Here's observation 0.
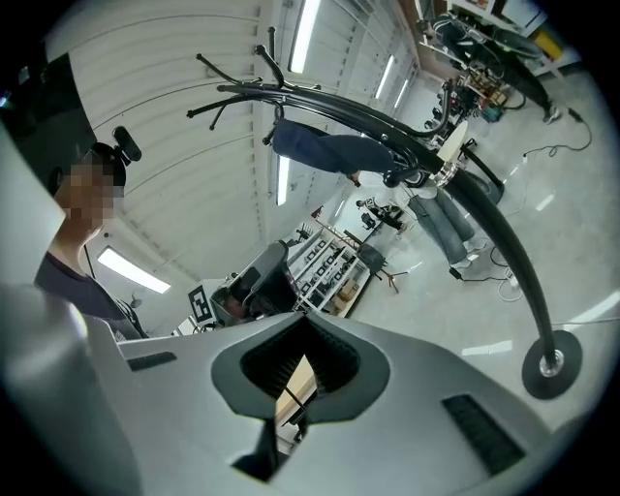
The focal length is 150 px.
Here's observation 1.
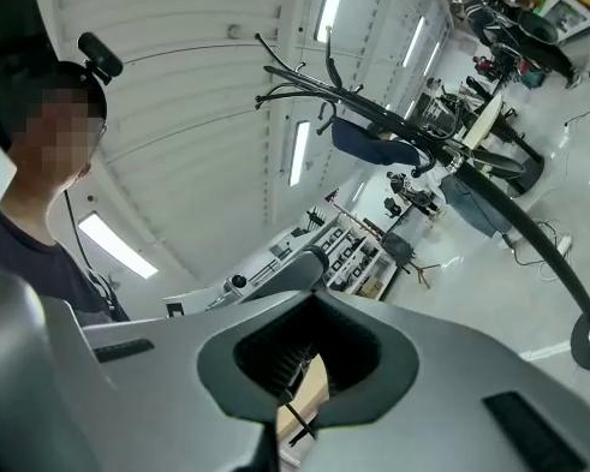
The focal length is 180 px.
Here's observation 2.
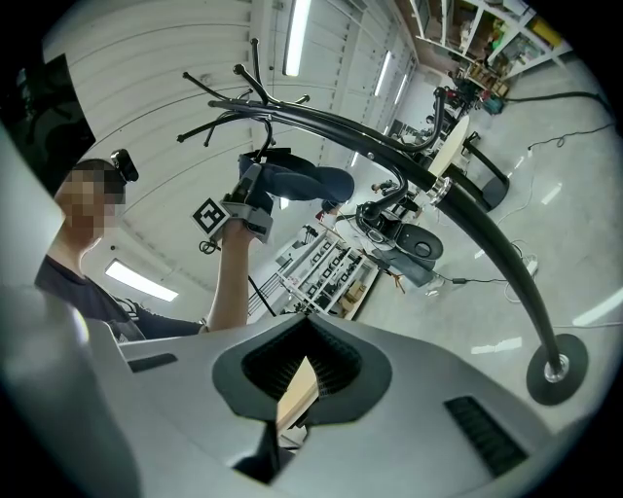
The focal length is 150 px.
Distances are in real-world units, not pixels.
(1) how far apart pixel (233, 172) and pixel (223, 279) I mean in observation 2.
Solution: Approx. 215cm
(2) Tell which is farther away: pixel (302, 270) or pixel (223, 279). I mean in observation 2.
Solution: Pixel (302, 270)
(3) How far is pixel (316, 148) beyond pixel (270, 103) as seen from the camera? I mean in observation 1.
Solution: Approx. 144cm
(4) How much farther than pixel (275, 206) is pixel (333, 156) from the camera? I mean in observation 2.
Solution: Approx. 68cm
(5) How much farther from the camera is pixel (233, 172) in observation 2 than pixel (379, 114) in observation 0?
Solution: 166cm
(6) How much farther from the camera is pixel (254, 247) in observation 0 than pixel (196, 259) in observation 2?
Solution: 164cm
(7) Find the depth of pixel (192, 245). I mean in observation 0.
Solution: Approx. 208cm
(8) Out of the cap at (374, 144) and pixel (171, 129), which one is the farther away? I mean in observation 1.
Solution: Pixel (171, 129)
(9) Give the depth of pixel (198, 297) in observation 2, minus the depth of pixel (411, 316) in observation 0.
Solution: 129cm
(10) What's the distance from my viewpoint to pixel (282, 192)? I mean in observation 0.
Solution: Approx. 260cm
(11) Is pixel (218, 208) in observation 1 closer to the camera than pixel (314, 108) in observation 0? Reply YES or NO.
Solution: NO
